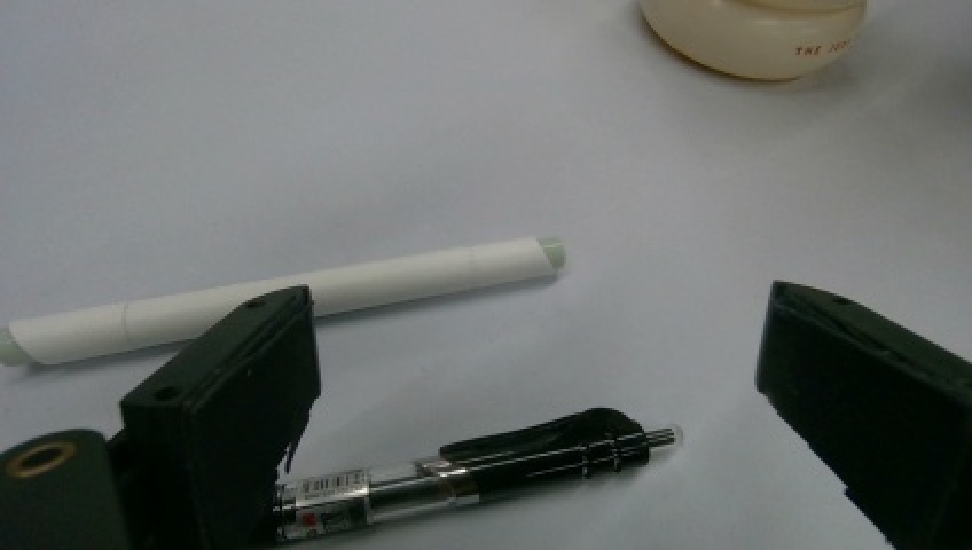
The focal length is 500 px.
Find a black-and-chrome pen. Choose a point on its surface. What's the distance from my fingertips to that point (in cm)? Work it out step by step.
Where the fingertips would meet: at (528, 308), depth: about 11.4 cm
Black-and-chrome pen: at (484, 468), depth: about 11.6 cm
Ahead = object depth - fingertip depth = 11.6 - 11.4 = 0.2 cm
Right of the fingertips: about -1.0 cm
Down from the fingertips: about 3.8 cm
Total distance = sqrt(ahead^2 + right^2 + down^2) = sqrt(0.2^2 + (-1.0)^2 + 3.8^2) = 3.9 cm
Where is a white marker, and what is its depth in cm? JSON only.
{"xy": [129, 326], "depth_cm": 12.6}
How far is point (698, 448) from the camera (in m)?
0.13
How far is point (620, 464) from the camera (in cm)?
12.3
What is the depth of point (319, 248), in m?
0.16
